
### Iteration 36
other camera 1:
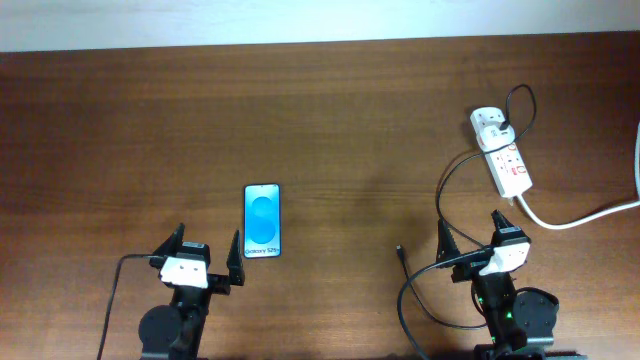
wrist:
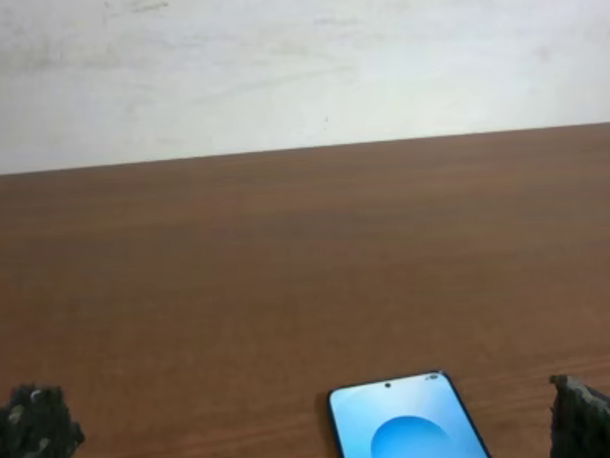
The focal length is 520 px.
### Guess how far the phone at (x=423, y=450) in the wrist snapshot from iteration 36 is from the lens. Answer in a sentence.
Seen from the camera, the phone at (x=423, y=450) in the wrist snapshot from iteration 36 lies at a depth of 274 mm.


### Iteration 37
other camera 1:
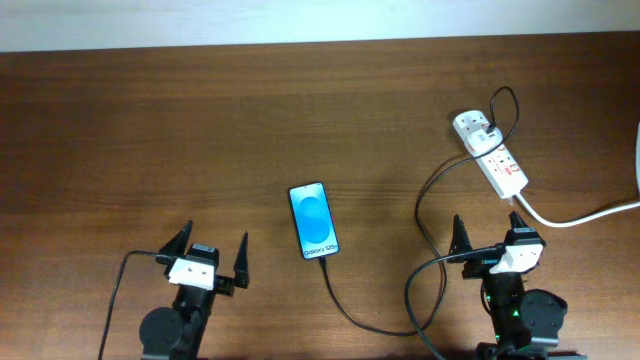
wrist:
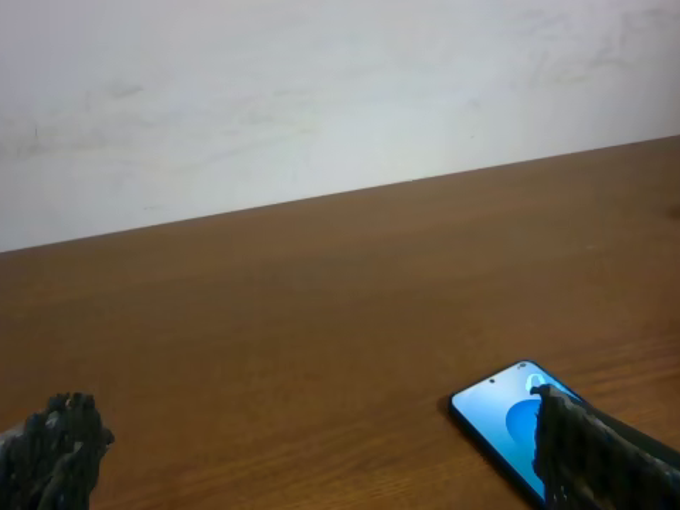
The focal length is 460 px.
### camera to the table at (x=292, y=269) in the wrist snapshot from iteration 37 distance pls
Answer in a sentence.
In camera coordinates, the table at (x=292, y=269) in the wrist snapshot from iteration 37 has a depth of 482 mm.

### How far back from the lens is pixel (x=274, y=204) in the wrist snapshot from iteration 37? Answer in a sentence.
Pixel (x=274, y=204) in the wrist snapshot from iteration 37 has a depth from the camera of 634 mm.

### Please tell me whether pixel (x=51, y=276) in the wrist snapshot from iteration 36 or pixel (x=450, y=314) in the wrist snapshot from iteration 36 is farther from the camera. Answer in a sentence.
Of pixel (x=51, y=276) in the wrist snapshot from iteration 36 and pixel (x=450, y=314) in the wrist snapshot from iteration 36, the one farther from the camera is pixel (x=51, y=276) in the wrist snapshot from iteration 36.

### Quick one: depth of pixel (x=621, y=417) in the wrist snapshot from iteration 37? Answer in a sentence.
Pixel (x=621, y=417) in the wrist snapshot from iteration 37 sits 298 mm from the camera.

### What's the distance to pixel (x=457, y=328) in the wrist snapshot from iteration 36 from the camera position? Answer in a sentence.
The camera is separated from pixel (x=457, y=328) in the wrist snapshot from iteration 36 by 355 mm.

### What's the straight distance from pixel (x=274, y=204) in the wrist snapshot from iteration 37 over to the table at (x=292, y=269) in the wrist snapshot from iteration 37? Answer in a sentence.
Taking depth into account, pixel (x=274, y=204) in the wrist snapshot from iteration 37 and the table at (x=292, y=269) in the wrist snapshot from iteration 37 are 179 mm apart.

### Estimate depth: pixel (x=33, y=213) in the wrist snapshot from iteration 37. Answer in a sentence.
Pixel (x=33, y=213) in the wrist snapshot from iteration 37 appears at a camera distance of 551 mm.

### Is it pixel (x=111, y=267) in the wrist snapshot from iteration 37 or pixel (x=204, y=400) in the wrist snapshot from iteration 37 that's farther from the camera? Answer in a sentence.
Between pixel (x=111, y=267) in the wrist snapshot from iteration 37 and pixel (x=204, y=400) in the wrist snapshot from iteration 37, the one lying at greater depth is pixel (x=111, y=267) in the wrist snapshot from iteration 37.

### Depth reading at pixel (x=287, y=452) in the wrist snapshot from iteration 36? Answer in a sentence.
The range from the camera to pixel (x=287, y=452) in the wrist snapshot from iteration 36 is 279 mm.

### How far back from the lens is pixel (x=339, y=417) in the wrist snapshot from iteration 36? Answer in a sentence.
Relative to the camera, pixel (x=339, y=417) in the wrist snapshot from iteration 36 sits at a depth of 295 mm.

